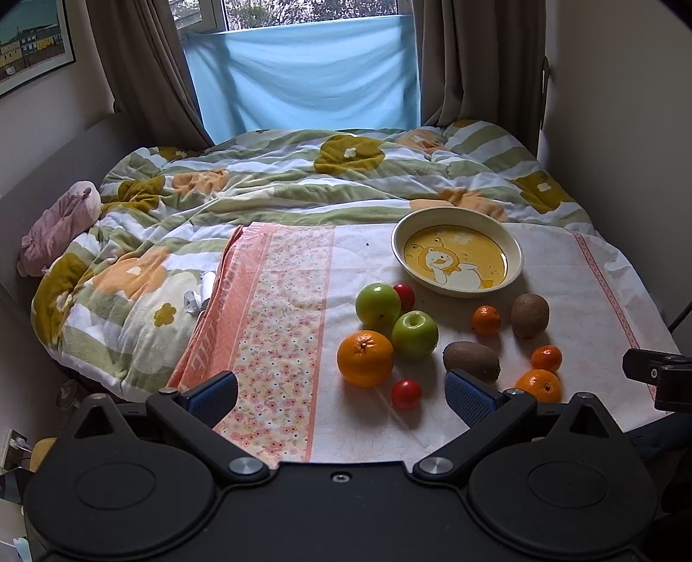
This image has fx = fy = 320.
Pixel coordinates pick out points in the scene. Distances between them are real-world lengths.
Euclidean distance the point at (351, 64) to the point at (110, 194): 1283 mm
the point at (586, 294) distance from lens: 403 mm
estimated depth of the point at (588, 125): 852 mm
